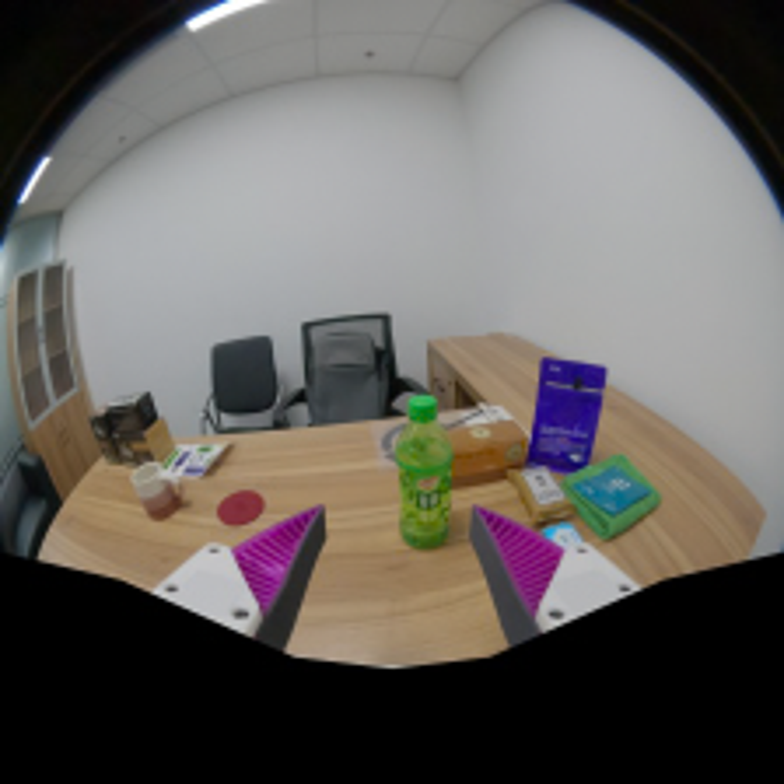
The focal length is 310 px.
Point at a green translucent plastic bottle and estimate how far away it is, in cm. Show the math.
Pixel: (421, 453)
Endpoints: (400, 472), (449, 472)
Size in the image = 449 − 400 = 49 px
Actual size ≈ 5.3 cm
Depth = focal length × actual size / size in the image = 310 × 5.3 / 49 = 33.5 cm
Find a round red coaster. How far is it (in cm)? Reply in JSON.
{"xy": [243, 509], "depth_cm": 43.5}
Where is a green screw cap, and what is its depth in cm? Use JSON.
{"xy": [421, 407], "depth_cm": 30.5}
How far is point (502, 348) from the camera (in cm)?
119.4
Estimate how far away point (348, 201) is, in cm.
138.6
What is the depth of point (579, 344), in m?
0.938
